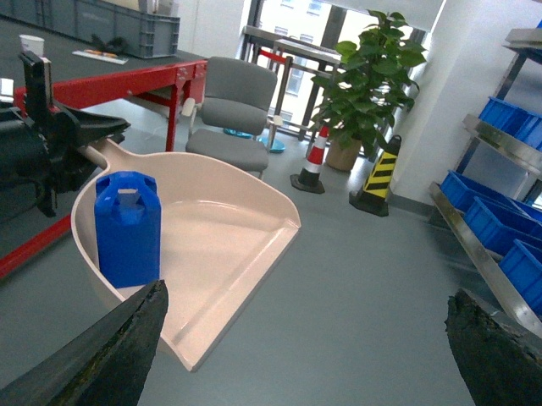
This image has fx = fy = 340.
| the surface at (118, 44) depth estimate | 178 cm |
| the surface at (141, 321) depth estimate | 8 cm |
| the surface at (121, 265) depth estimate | 27 cm |
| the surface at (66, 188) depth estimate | 36 cm |
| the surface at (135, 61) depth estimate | 173 cm |
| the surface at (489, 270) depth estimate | 177 cm |
